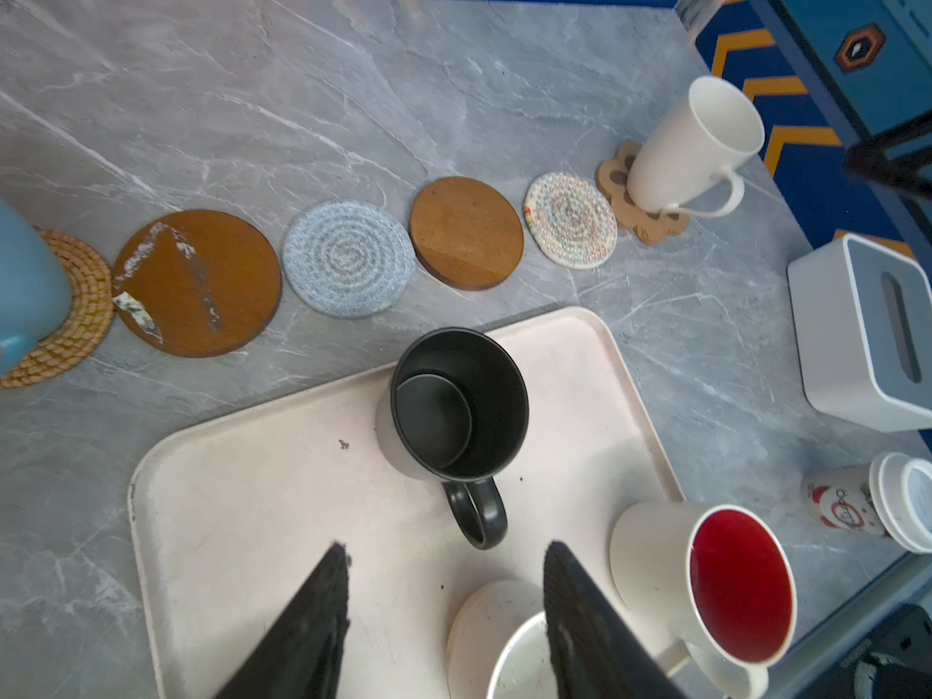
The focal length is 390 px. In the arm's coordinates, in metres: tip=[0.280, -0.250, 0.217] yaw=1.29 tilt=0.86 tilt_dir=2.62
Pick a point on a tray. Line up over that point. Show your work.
Tray: pixel (243, 484)
Spot straight below the gripper: (367, 525)
Error right in the image ≈ -0.083 m
Error up in the image ≈ 0.026 m
Image right, in the arm's axes = (cos(yaw), sin(yaw)) = (cos(1.29), sin(1.29)) = (0.277, 0.961)
Image up, in the arm's axes = (-sin(yaw), cos(yaw)) = (-0.961, 0.277)
Move = error right × image right + error up × image up = -0.083 × (0.277, 0.961) + 0.026 × (-0.961, 0.277) = (-0.048, -0.073) m
Target = tip + move = (0.280, -0.250) + (-0.048, -0.073) = (0.232, -0.323) m
Distance to move = √((-0.048)² + (-0.073)²) = 0.087 m
Lined up before moving (within 0.02 m)? 0.087 ≥ 0.02, so no
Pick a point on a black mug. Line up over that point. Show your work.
Black mug: pixel (460, 405)
Spot straight below the gripper: (367, 525)
Error right in the image ≈ 0.067 m
Error up in the image ≈ 0.081 m
Image right, in the arm's axes = (cos(yaw), sin(yaw)) = (cos(1.29), sin(1.29)) = (0.277, 0.961)
Image up, in the arm's axes = (-sin(yaw), cos(yaw)) = (-0.961, 0.277)
Move = error right × image right + error up × image up = 0.067 × (0.277, 0.961) + 0.081 × (-0.961, 0.277) = (-0.059, 0.087) m
Target = tip + move = (0.280, -0.250) + (-0.059, 0.087) = (0.221, -0.163) m
Distance to move = √((-0.059)² + 0.087²) = 0.105 m
Lined up before moving (within 0.02 m)? 0.105 ≥ 0.02, so no
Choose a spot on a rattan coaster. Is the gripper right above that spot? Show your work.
Rattan coaster: pixel (79, 302)
Spot straight below the gripper: (367, 525)
Error right in the image ≈ -0.203 m
Error up in the image ≈ 0.136 m
Image right, in the arm's axes = (cos(yaw), sin(yaw)) = (cos(1.29), sin(1.29)) = (0.277, 0.961)
Image up, in the arm's axes = (-sin(yaw), cos(yaw)) = (-0.961, 0.277)
Move = error right × image right + error up × image up = -0.203 × (0.277, 0.961) + 0.136 × (-0.961, 0.277) = (-0.187, -0.157) m
Target = tip + move = (0.280, -0.250) + (-0.187, -0.157) = (0.093, -0.407) m
Distance to move = √((-0.187)² + (-0.157)²) = 0.244 m
Lined up (within 0.02 m)? 0.244 ≥ 0.02, so no
